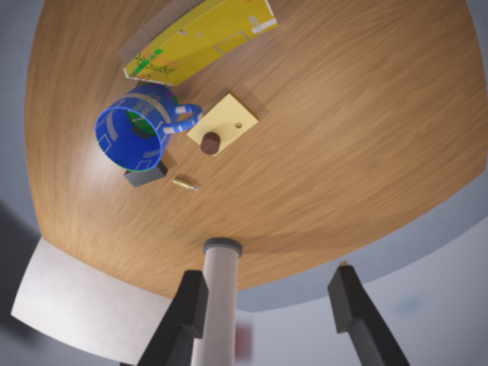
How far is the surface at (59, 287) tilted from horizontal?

About 90 degrees.

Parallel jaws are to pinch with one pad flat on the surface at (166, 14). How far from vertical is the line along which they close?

About 0 degrees.

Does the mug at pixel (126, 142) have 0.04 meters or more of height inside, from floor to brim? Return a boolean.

True

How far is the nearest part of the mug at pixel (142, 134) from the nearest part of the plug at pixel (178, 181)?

About 0.08 meters.

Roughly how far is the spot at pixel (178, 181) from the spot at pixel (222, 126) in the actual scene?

About 0.12 meters.

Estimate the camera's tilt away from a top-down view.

About 45 degrees.

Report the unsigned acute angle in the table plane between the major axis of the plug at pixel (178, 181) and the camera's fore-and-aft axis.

About 61 degrees.

